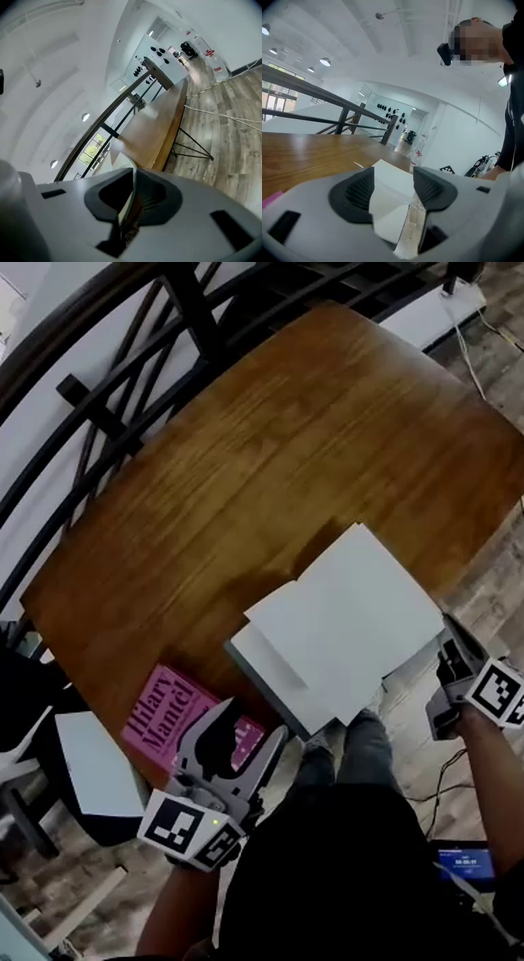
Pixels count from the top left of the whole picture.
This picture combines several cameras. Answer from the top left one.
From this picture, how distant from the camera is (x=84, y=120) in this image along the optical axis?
12.328 ft

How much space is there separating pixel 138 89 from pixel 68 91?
12.025ft

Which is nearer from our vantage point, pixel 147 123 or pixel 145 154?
pixel 145 154

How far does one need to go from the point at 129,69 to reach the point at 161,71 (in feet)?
9.514

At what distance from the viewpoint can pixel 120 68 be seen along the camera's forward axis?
3.511 meters

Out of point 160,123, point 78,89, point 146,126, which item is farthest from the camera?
point 78,89

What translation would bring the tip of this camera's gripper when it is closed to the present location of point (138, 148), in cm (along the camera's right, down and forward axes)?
(2.5, 0.1, 11.7)

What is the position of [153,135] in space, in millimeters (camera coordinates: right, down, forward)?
(60, 12, 203)

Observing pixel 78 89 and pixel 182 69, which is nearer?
pixel 182 69

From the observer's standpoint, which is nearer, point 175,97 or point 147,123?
point 175,97

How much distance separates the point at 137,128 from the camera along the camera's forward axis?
0.378 meters

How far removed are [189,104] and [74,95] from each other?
4.777 m

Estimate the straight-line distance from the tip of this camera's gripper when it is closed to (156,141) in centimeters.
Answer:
9.1

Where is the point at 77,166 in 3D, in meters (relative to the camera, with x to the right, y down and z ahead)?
(-4.786, 3.166, 5.829)

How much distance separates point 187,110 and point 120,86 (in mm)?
3708

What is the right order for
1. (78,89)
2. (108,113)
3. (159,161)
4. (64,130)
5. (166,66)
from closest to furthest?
(159,161) → (108,113) → (166,66) → (78,89) → (64,130)

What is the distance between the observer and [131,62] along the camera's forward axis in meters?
3.021

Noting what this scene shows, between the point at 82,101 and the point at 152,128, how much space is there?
210.98 inches

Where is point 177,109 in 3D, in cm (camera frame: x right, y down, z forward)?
(12.7, -5.9, 18.5)

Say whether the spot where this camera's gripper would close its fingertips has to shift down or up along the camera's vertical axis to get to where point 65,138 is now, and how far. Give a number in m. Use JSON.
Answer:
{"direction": "down", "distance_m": 0.474}

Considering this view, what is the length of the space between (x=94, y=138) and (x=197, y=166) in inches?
296.09

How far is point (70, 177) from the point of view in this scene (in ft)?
17.516

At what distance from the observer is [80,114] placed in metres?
4.729

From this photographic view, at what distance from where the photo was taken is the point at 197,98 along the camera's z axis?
1119mm

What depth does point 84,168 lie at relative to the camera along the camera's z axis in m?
6.009

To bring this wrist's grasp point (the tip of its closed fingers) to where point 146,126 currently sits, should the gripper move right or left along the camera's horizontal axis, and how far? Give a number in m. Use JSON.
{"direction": "right", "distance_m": 0.061}

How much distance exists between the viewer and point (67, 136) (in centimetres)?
457.5
